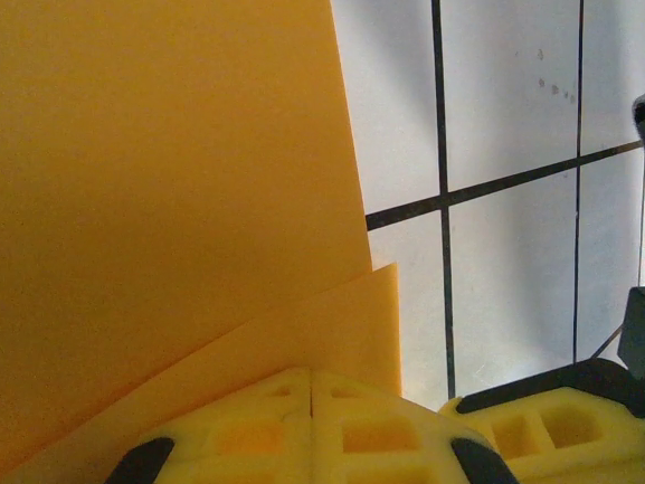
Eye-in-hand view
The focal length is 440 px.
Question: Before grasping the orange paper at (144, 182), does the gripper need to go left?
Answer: yes

